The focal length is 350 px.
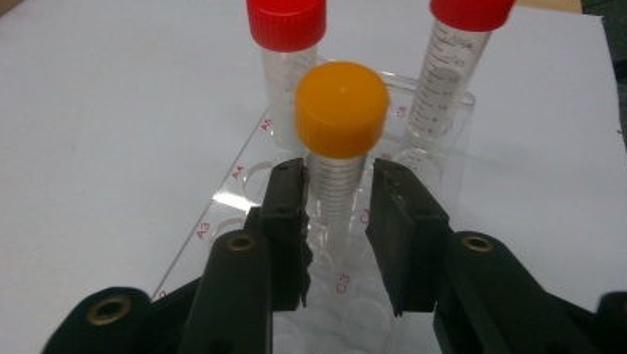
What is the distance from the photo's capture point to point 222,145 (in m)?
0.218

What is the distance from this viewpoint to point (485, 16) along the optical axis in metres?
0.089

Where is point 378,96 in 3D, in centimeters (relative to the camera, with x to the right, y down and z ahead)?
(1.2, -1.5, 6.6)

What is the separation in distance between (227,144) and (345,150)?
166 millimetres

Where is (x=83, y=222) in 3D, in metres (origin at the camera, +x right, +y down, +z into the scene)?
(-0.129, 0.026, 0.191)

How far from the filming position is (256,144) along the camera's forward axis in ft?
0.433

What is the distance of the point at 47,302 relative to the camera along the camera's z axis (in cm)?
16.8

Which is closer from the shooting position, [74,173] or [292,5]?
[292,5]

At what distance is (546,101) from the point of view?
0.772 ft

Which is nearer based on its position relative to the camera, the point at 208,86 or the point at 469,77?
the point at 469,77

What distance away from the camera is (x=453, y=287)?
68mm

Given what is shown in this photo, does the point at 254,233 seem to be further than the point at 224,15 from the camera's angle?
No

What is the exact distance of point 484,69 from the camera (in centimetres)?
25.2

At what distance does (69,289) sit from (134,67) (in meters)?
0.165

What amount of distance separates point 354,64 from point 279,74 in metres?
0.032

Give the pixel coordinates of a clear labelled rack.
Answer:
(230, 211)

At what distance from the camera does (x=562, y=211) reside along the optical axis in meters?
0.192

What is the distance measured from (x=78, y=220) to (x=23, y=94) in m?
0.128
